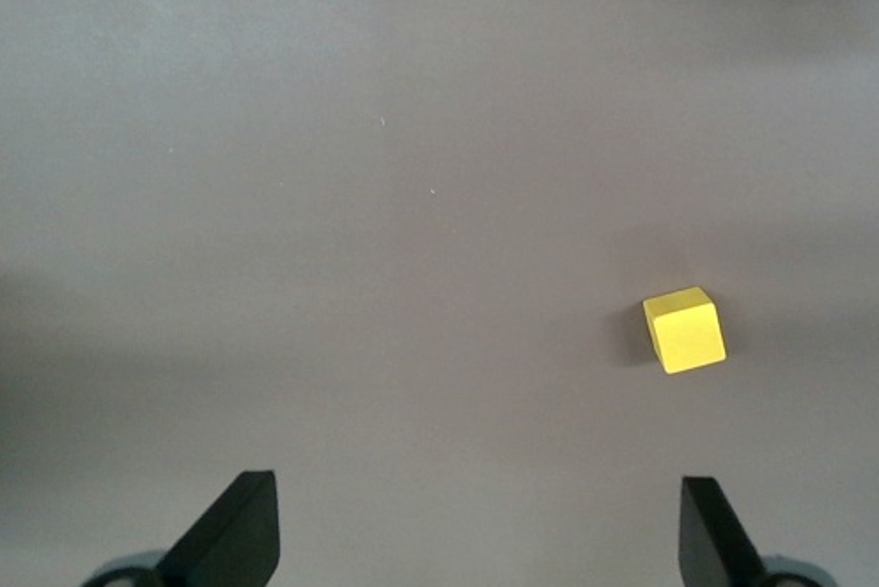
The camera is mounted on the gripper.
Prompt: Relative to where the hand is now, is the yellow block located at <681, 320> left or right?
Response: right

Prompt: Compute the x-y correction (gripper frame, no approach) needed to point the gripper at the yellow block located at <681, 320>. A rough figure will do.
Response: right 13 centimeters / down 4 centimeters

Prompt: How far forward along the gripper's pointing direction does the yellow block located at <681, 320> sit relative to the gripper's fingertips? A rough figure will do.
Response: 36 centimeters

